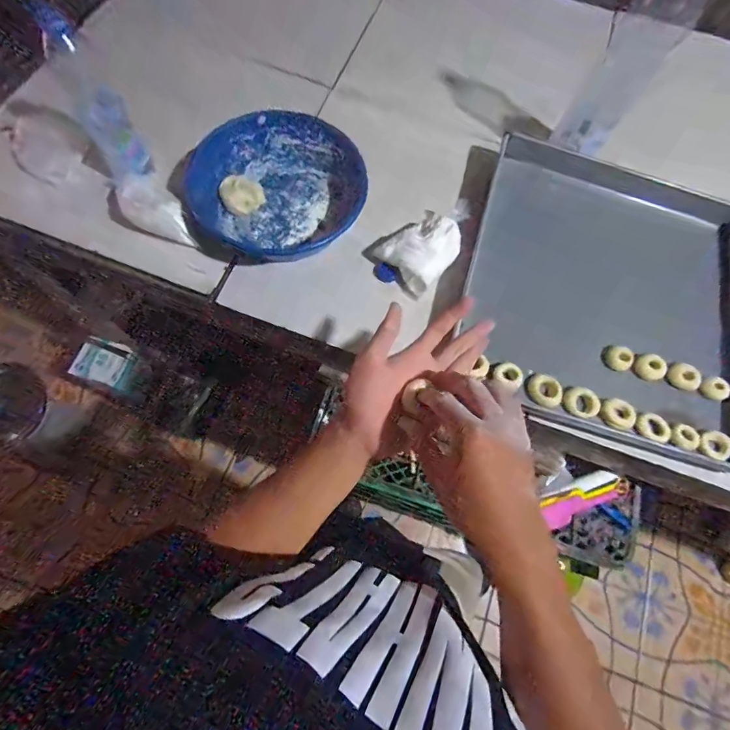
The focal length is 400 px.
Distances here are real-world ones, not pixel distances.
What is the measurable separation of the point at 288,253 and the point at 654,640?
1732mm

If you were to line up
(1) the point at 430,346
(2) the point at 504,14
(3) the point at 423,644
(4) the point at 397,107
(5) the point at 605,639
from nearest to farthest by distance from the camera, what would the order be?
1. (3) the point at 423,644
2. (1) the point at 430,346
3. (2) the point at 504,14
4. (4) the point at 397,107
5. (5) the point at 605,639

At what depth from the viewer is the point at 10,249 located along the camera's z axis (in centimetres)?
47.6

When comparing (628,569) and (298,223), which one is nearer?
(298,223)

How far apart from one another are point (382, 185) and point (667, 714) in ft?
6.121

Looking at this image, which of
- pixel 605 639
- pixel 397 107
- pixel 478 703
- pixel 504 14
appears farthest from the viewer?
pixel 605 639

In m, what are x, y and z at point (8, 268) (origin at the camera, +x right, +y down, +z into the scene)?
(-0.427, -0.115, 0.477)

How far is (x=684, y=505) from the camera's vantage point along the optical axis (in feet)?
4.623

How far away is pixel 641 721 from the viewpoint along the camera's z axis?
4.308 ft

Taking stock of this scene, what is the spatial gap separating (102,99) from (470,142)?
2.003 ft

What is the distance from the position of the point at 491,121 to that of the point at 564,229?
0.243m

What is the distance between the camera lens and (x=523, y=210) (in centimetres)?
76.8

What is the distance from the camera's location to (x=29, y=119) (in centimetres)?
63.0

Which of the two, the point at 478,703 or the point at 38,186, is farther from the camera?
the point at 38,186

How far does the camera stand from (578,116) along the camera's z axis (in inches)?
26.27

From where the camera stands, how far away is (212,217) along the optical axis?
65.5cm

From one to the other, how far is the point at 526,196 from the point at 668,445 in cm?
48.8

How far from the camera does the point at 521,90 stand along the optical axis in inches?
27.43

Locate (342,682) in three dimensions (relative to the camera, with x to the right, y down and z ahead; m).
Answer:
(-0.014, 0.194, 0.244)

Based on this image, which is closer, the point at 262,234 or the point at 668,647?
the point at 262,234

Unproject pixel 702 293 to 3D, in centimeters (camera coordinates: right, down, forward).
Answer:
(55.7, -11.8, 65.6)

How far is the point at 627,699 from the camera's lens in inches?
51.96

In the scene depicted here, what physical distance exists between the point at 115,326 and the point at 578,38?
0.859m
